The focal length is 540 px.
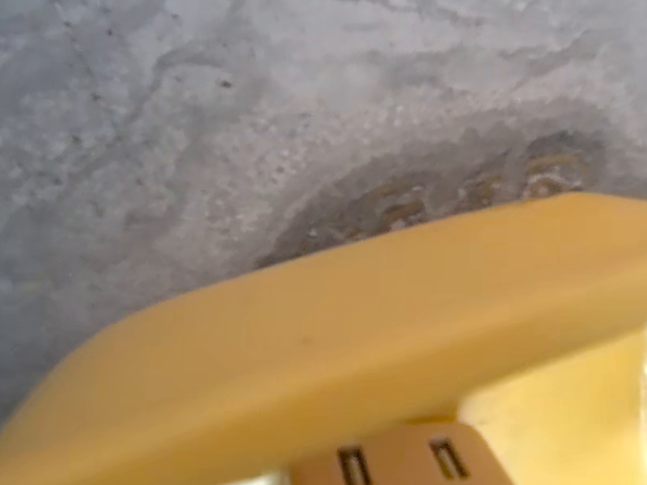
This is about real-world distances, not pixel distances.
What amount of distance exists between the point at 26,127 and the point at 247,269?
0.04m

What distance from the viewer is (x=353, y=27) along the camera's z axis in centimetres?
9.4

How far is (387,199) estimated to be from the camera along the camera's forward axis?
4.06 inches

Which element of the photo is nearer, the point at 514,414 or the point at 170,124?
the point at 170,124

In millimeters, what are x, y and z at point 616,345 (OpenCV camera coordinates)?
(68, 23, 117)

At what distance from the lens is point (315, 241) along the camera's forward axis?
0.10m

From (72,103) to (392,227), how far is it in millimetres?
56

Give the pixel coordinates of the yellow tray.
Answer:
[412,331]

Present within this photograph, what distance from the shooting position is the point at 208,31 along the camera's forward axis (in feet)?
0.30

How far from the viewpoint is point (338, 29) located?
9.4 centimetres

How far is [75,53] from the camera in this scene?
91mm

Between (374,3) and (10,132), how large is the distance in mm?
61

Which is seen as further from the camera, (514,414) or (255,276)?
(514,414)

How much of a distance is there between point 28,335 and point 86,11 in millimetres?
51

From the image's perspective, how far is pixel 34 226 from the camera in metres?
0.10

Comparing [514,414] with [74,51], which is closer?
[74,51]

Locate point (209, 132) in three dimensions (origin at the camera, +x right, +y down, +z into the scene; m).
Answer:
(-0.018, -0.018, 0.097)

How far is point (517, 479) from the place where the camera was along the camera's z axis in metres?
0.12
